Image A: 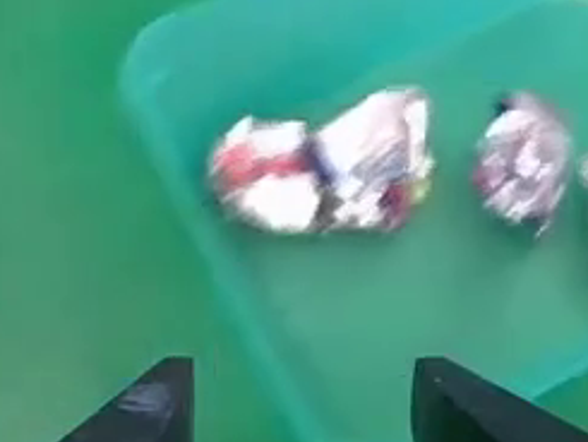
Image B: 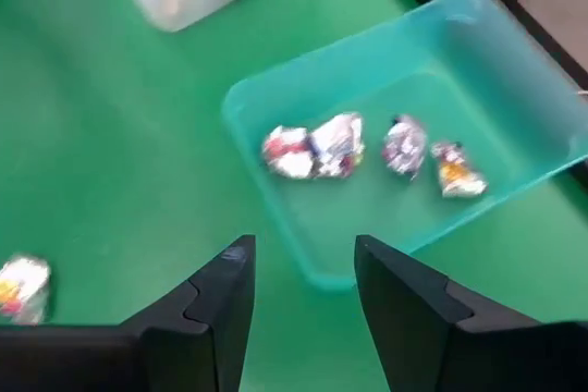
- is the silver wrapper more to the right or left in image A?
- right
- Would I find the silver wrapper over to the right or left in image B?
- right
